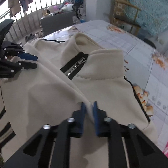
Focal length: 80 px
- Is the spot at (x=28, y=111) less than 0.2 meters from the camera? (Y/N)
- Y
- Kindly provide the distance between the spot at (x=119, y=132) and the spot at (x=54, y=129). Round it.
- roughly 0.06 meters
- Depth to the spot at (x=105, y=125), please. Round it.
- roughly 0.07 meters
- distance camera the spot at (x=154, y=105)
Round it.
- roughly 0.14 meters
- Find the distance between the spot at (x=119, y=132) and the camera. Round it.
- roughly 0.05 meters
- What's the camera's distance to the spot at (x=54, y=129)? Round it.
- roughly 0.07 meters
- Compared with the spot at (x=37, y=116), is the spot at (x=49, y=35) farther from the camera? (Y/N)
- Y
